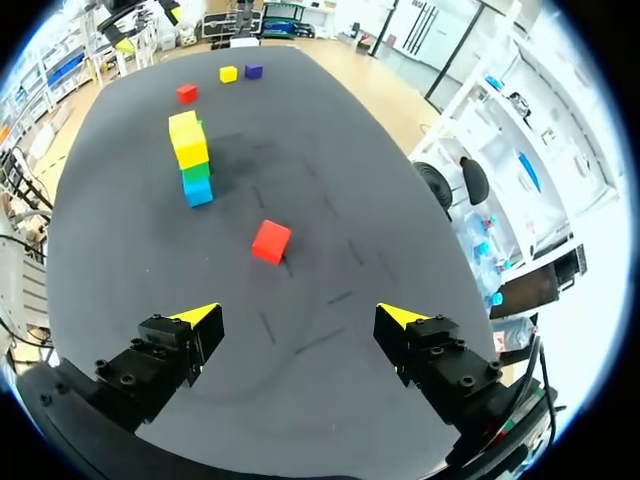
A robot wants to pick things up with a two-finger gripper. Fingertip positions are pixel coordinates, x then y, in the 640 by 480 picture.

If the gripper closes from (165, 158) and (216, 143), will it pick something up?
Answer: Yes

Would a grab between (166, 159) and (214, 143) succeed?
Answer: Yes

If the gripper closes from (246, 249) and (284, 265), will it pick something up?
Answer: Yes

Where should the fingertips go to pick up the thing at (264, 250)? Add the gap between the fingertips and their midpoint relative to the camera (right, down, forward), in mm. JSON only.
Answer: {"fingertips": [[249, 236], [293, 255]], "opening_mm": 51, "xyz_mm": [-38, 14, 224]}

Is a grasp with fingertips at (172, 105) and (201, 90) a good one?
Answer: Yes

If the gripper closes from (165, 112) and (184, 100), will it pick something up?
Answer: No

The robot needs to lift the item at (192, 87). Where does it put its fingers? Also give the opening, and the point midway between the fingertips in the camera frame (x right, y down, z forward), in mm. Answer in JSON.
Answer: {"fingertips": [[175, 105], [200, 91]], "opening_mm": 62, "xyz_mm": [-230, -263, 301]}

